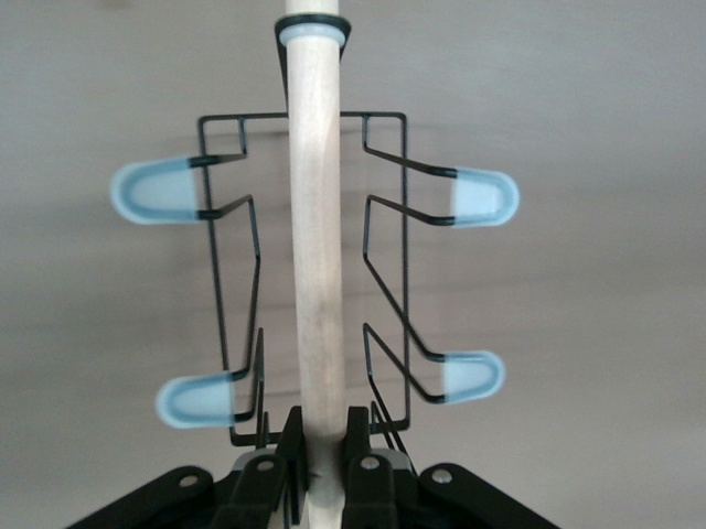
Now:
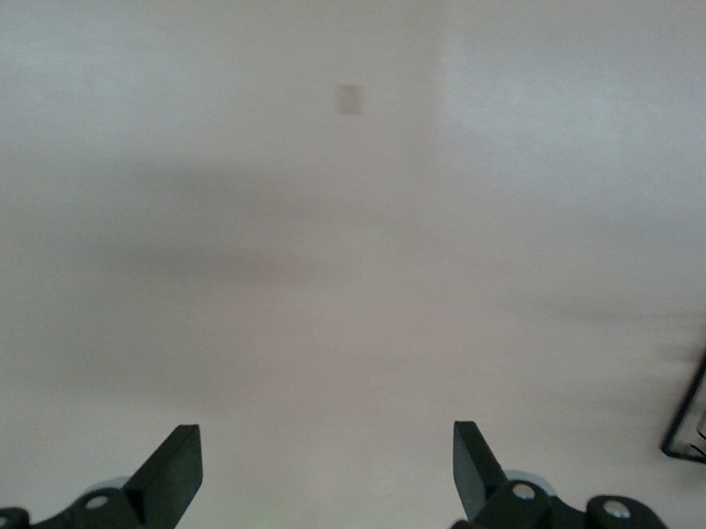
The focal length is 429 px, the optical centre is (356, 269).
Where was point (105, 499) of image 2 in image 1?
on the gripper
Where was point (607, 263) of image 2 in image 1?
[538, 172]
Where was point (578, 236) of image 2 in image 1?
[492, 139]
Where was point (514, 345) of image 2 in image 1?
[439, 308]
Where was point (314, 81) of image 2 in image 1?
out of view
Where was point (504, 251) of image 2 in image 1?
[395, 180]
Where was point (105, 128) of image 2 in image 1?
out of view
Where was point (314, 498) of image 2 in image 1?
out of view
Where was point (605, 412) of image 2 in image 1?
[574, 372]
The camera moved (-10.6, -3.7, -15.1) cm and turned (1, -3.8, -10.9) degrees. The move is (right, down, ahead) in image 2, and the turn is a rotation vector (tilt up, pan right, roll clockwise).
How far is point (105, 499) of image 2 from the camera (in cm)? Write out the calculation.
Same point in image 1: it moves with the camera, so can't triangulate
Depth by eye ≈ 10.4 cm
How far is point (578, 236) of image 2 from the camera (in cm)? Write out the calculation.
Same point in image 1: (492, 139)
Lens distortion: small
Corrected for the turn = (492, 139) rotated by (-1, 3.8, 10.9) degrees = (545, 175)
Disparity in y = 175 - 236 = -61 px
Pixels from centre = 175 - 269 = -94 px
Depth = (focal length × move down - pixels from centre × move ahead) / disparity = (429 × (-3.7) - (-94) × (-15.1)) / (-61) = (-1587.3 - 1419.4) / (-61) = -3006.7 / (-61) = 49.3 cm
